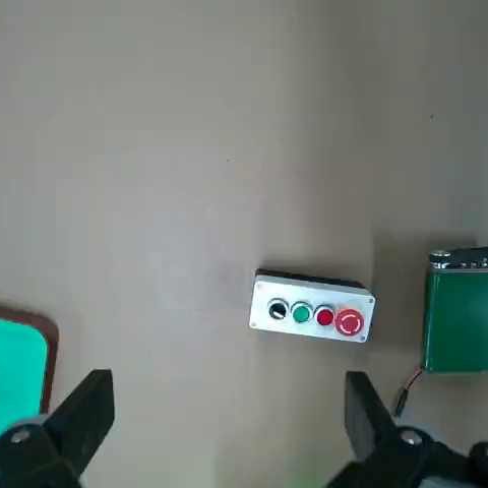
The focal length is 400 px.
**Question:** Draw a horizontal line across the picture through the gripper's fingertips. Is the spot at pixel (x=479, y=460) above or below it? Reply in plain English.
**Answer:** In the picture, the spot at pixel (x=479, y=460) is below the gripper's fingertips.

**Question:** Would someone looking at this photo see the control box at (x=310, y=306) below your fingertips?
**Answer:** No.

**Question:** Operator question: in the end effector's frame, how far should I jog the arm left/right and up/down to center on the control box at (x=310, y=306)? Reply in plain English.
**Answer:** You'd move 8.2 centimeters to the right and 7.8 centimeters down.

